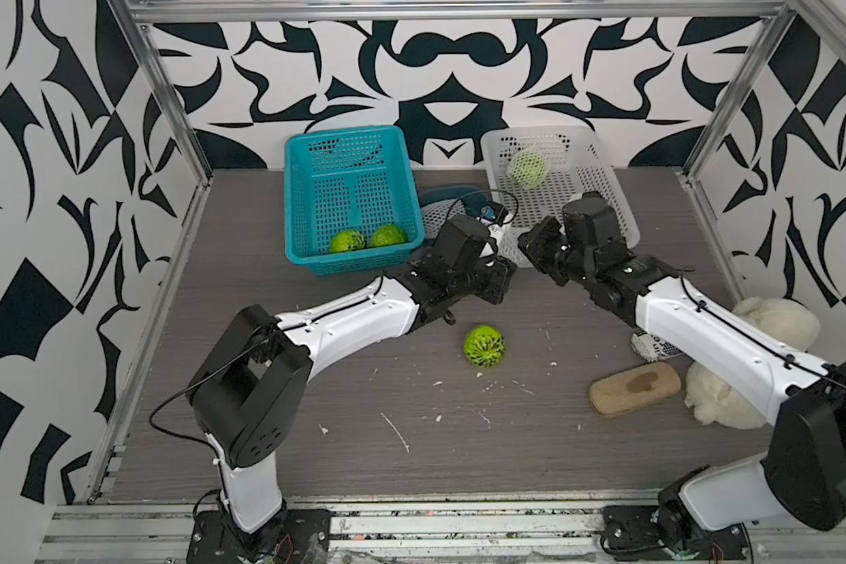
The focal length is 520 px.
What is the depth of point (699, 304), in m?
0.550
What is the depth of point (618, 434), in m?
0.849
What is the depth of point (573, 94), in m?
1.124
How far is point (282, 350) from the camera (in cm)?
50.2
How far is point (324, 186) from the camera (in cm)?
119.4
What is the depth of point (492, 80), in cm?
108.7
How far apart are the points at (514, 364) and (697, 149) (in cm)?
70.2
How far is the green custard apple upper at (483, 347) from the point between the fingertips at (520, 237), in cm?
19.8
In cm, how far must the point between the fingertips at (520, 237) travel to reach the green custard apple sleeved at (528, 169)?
30.6
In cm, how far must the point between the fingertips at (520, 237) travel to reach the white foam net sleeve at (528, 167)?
30.5
